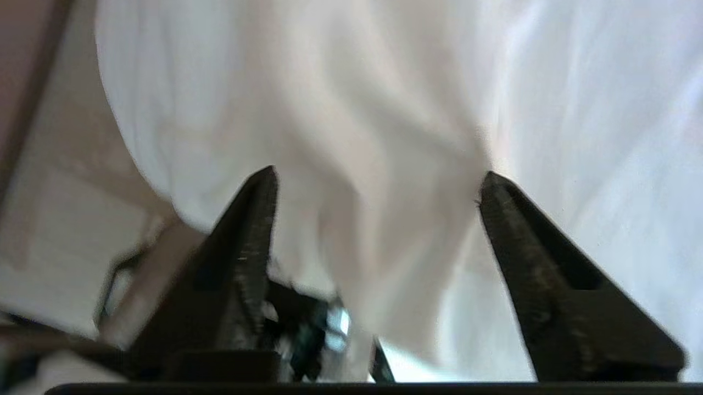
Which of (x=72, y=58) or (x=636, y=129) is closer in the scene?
(x=636, y=129)

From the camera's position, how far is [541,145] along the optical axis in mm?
150

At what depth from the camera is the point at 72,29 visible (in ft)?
2.762

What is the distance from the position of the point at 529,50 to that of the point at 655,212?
8.6 centimetres

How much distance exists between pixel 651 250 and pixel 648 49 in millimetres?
85

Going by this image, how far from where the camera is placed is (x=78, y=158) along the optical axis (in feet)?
2.979

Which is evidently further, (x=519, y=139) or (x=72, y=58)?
(x=72, y=58)

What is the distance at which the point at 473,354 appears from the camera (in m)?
0.160

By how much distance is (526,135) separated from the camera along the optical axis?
15.1 cm

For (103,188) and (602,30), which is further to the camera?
(103,188)

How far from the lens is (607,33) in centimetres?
14.7

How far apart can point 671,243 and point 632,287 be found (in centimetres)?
2.4

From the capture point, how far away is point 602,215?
0.149 metres

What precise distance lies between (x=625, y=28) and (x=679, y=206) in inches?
3.07

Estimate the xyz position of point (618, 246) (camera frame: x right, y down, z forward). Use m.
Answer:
(0.113, 0.019, 0.151)

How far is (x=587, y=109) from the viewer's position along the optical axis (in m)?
0.147

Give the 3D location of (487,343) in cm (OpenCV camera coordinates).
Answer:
(6.0, 6.4, 15.8)

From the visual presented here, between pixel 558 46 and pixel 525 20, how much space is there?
1.8 cm

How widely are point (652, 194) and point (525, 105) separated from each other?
0.064 m

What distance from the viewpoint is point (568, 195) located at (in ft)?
0.489

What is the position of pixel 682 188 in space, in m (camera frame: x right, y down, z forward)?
(0.136, -0.005, 0.145)
